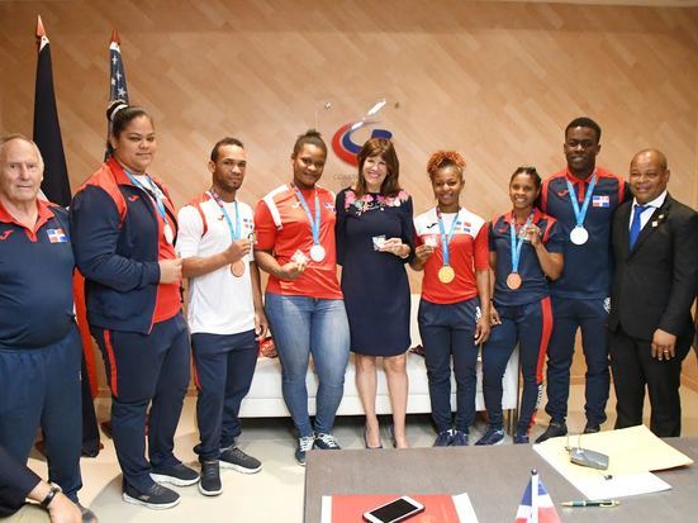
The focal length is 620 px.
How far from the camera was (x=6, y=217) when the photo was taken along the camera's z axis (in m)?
2.41

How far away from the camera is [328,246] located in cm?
339

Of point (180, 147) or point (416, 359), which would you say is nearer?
point (416, 359)

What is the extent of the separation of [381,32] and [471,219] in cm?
190

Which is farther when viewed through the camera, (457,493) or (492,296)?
(492,296)

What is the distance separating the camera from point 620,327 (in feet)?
10.8

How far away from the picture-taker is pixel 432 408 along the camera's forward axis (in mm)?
3646

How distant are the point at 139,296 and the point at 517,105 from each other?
3.28m

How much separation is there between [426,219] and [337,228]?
1.65 feet

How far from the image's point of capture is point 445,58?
4641mm

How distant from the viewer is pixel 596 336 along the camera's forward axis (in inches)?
139

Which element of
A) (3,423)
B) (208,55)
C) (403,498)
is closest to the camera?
(403,498)

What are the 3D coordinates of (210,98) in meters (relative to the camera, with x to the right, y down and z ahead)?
(-1.01, -1.20, 4.54)

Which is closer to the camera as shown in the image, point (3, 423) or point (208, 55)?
point (3, 423)

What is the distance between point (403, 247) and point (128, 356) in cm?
144

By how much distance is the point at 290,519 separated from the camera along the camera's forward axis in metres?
2.97

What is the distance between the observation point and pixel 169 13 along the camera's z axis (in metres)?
4.43

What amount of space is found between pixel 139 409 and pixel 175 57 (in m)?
2.68

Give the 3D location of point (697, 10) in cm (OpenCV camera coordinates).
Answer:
(267, -192, 474)

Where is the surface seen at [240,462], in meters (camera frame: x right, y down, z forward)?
(-0.61, 1.13, 3.46)

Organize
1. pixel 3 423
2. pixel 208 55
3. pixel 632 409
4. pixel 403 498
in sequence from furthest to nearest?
pixel 208 55
pixel 632 409
pixel 3 423
pixel 403 498

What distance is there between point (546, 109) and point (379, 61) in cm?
135

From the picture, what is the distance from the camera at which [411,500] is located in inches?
60.9
